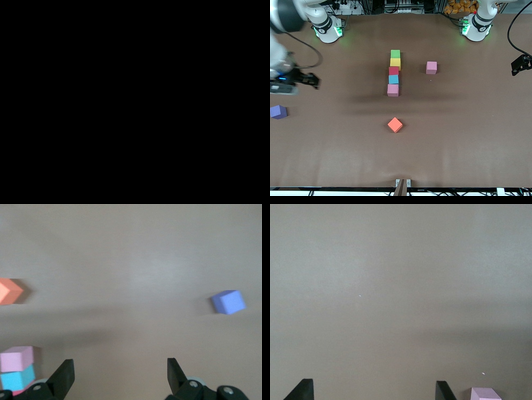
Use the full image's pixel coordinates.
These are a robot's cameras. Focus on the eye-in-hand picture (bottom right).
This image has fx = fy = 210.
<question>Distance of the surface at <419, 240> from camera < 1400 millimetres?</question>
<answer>yes</answer>
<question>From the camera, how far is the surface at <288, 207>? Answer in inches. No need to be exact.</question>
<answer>23 inches</answer>
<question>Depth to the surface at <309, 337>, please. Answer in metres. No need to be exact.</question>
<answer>0.61 metres</answer>
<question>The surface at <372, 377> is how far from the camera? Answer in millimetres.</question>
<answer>620 millimetres</answer>
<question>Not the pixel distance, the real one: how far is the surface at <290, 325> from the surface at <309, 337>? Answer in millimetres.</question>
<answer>69 millimetres</answer>
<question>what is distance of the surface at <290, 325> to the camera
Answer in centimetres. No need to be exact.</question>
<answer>60 centimetres</answer>
